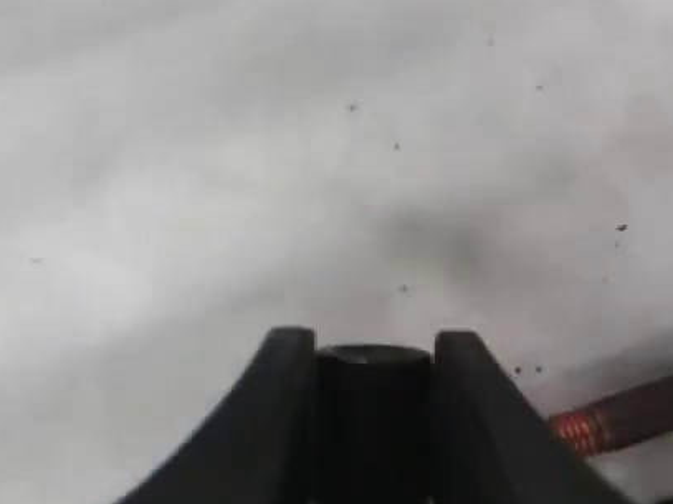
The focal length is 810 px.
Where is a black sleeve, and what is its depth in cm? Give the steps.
Location: (371, 471)
Edge pixels: (317, 472), (428, 475)
Span in the image = sqrt((428 - 317)**2 + (475 - 472)**2) = 111 px
Actual span ~ 1.5 cm
Distance from the camera = focal length * actual span / span in the image = 810 * 1.5 / 111 = 10.9 cm
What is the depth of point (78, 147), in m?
0.163
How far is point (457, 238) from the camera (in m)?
0.169
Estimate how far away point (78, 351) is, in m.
0.161
